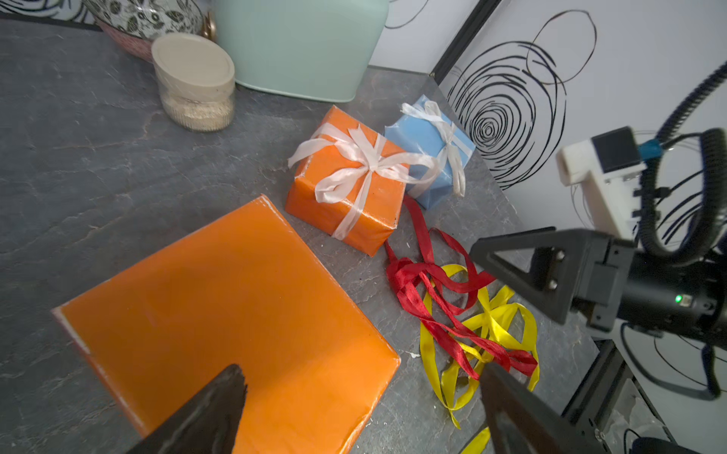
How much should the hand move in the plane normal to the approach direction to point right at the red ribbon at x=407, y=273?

Right by 66 mm / down by 127 mm.

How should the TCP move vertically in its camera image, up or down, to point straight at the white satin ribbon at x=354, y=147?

Up.

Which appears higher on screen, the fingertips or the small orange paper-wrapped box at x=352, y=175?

The small orange paper-wrapped box at x=352, y=175.

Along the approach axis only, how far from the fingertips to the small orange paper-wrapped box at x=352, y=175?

Around 236 mm.

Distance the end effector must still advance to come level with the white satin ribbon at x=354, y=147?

Around 266 mm.

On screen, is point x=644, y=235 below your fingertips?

No.

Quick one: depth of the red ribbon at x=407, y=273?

Around 360 mm.

